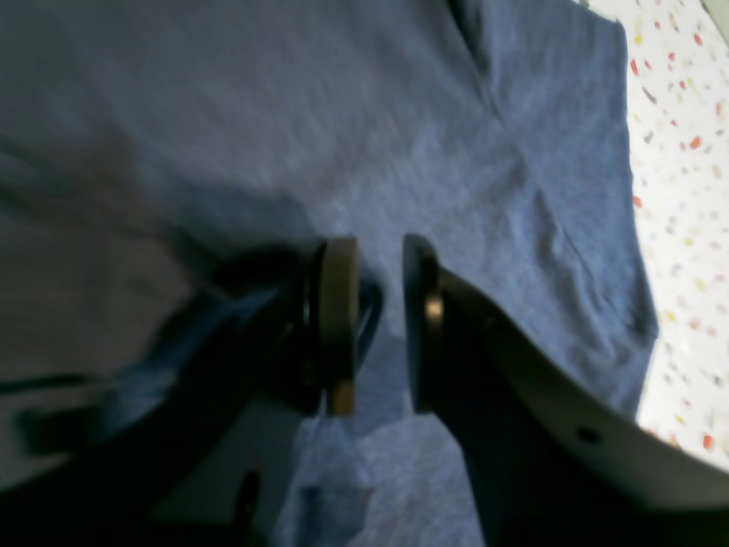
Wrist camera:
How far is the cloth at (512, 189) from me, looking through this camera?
235 mm
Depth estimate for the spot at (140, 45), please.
166 mm
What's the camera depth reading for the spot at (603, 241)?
265 mm
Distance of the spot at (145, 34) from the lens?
167 mm
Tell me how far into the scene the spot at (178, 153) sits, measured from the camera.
168 mm
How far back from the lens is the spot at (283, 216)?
182 mm
